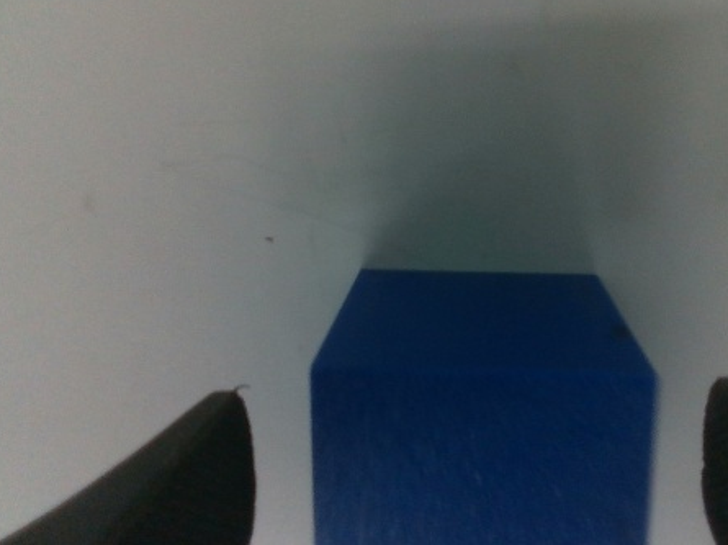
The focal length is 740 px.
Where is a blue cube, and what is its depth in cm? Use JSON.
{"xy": [485, 401], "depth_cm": 10.8}
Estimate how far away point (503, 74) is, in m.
0.148
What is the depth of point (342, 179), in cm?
15.3
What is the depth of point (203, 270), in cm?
15.8
